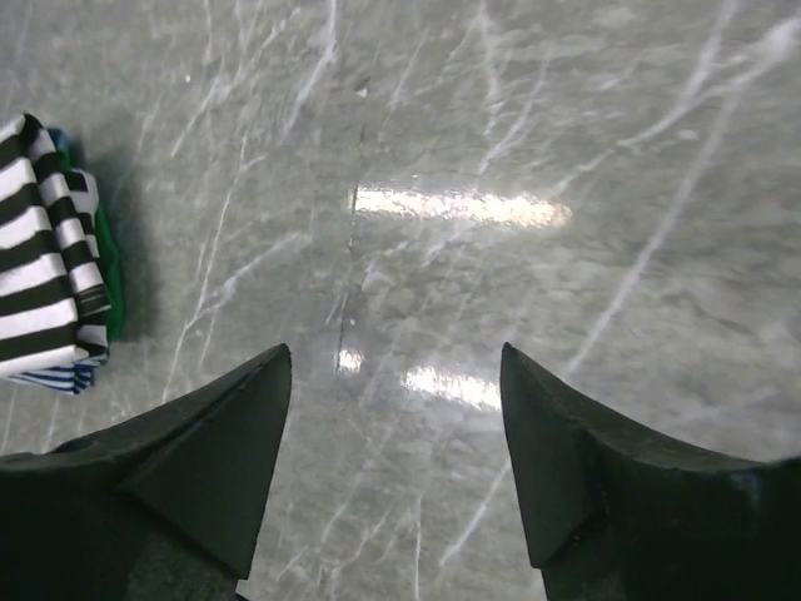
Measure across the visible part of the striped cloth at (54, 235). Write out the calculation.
Physical size ≈ 17.8 cm
Edge pixels: (54, 145), (54, 364)
Size in pixels = 364 - 145 = 219 px
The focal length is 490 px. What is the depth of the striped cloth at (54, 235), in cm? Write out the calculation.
Depth = focal length · physical size / size in pixels = 490 · 17.8 / 219 = 39.8 cm
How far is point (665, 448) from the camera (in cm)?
7.5
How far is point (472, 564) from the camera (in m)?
0.317
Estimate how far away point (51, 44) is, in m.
0.494
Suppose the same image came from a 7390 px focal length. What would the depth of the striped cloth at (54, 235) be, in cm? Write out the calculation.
Depth = focal length · physical size / size in pixels = 7390 · 17.8 / 219 = 600.6 cm
